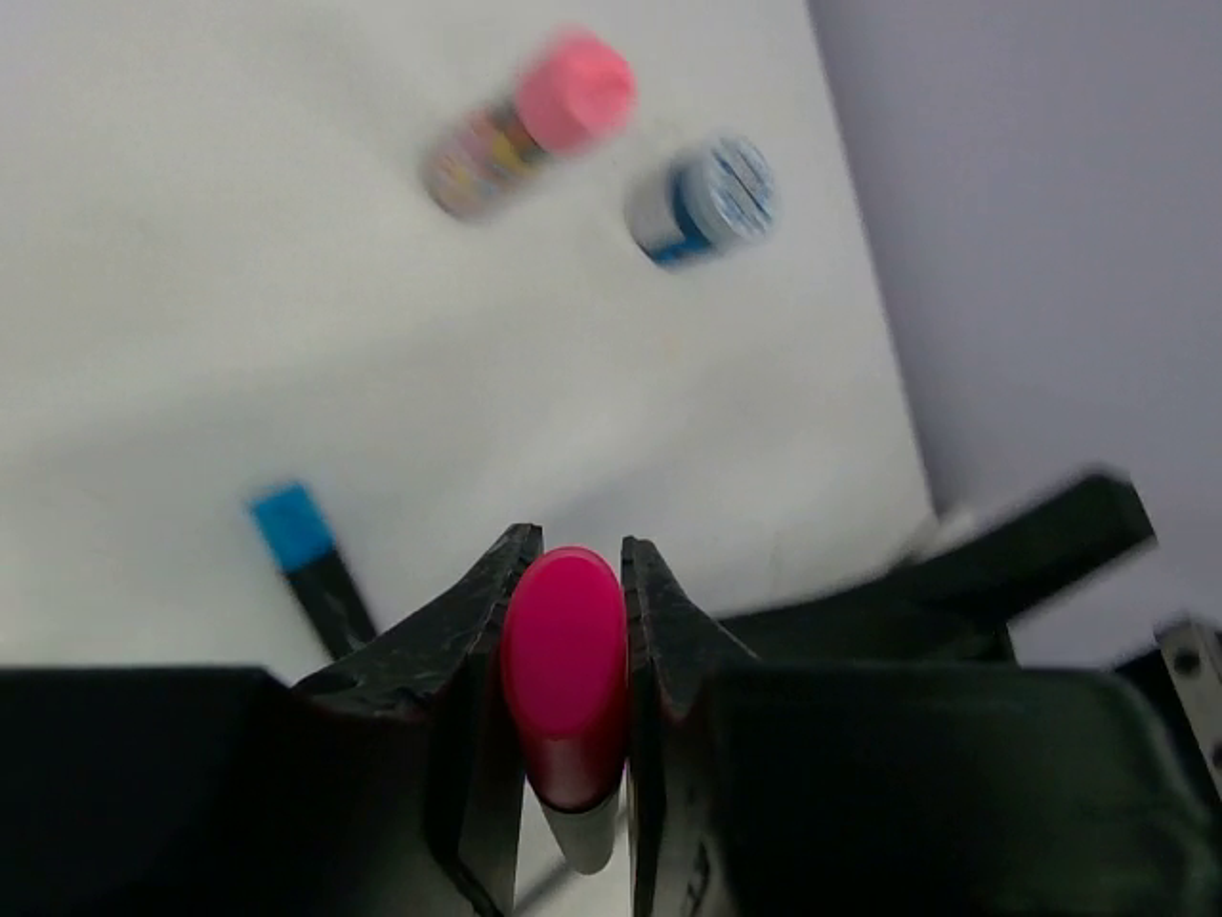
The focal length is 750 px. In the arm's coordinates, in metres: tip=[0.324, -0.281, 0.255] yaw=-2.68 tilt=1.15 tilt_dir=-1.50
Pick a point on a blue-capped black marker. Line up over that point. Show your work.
Blue-capped black marker: pixel (291, 520)
Spot straight below the gripper: (253, 551)
Error right in the picture ≈ 0.011 m
Error up in the picture ≈ 0.013 m
Picture right, in the arm's axes = (cos(yaw), sin(yaw)) = (cos(-2.68), sin(-2.68)) = (-0.895, -0.445)
Picture up, in the arm's axes = (-sin(yaw), cos(yaw)) = (0.445, -0.895)
Move = error right · picture right + error up · picture up = 0.011 · (-0.895, -0.445) + 0.013 · (0.445, -0.895) = (-0.004, -0.017) m
Target = tip + move = (0.324, -0.281) + (-0.004, -0.017) = (0.320, -0.298) m
Distance to move = √((-0.004)² + (-0.017)²) = 0.017 m
Lined up before moving (within 0.02 m)? 0.017 < 0.02, so yes
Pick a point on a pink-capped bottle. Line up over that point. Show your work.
Pink-capped bottle: pixel (575, 96)
Spot straight below the gripper: (253, 551)
Error right in the picture ≈ 0.075 m
Error up in the picture ≈ 0.183 m
Picture right, in the arm's axes = (cos(yaw), sin(yaw)) = (cos(-2.68), sin(-2.68)) = (-0.895, -0.445)
Picture up, in the arm's axes = (-sin(yaw), cos(yaw)) = (0.445, -0.895)
Move = error right · picture right + error up · picture up = 0.075 · (-0.895, -0.445) + 0.183 · (0.445, -0.895) = (0.014, -0.197) m
Target = tip + move = (0.324, -0.281) + (0.014, -0.197) = (0.338, -0.478) m
Distance to move = √(0.014² + (-0.197)²) = 0.197 m
Lined up before moving (within 0.02 m)? 0.197 ≥ 0.02, so no
